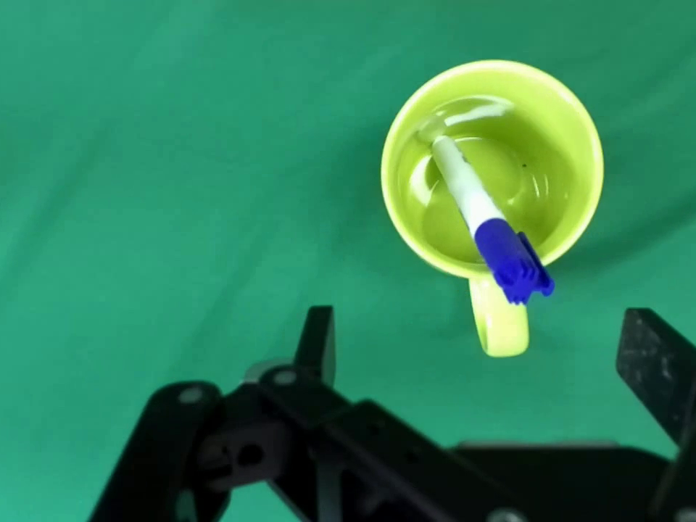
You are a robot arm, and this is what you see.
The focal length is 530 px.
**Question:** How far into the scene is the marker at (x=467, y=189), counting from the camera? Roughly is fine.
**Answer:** 23 cm.

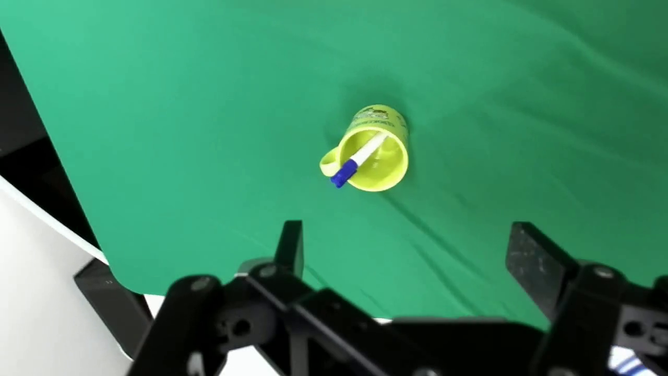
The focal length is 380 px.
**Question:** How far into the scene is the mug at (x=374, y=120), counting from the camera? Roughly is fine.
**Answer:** 48 cm.

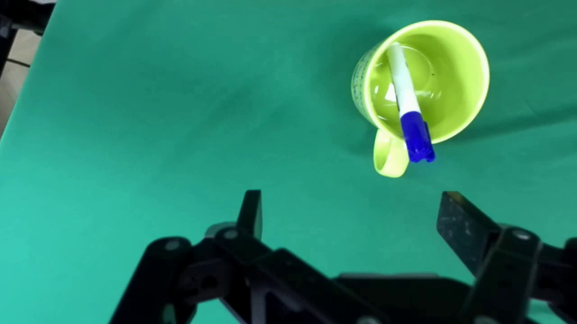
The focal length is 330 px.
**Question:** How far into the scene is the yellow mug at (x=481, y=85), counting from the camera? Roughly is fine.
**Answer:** 23 cm.

